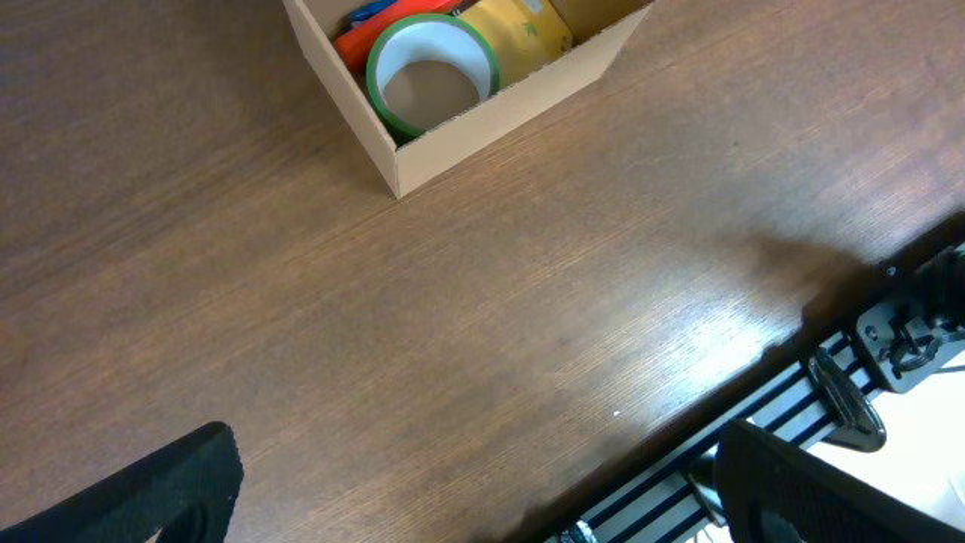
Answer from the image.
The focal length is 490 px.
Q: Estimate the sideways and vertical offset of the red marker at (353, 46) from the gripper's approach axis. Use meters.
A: 0.092 m to the left; 0.064 m up.
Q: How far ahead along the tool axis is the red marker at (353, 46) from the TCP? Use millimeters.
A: 305 mm.
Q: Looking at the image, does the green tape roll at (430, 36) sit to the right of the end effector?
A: No.
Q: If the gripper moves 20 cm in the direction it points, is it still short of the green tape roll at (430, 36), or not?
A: Yes.
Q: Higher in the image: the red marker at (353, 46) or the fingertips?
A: The red marker at (353, 46).
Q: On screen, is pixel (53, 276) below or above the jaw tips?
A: Above.
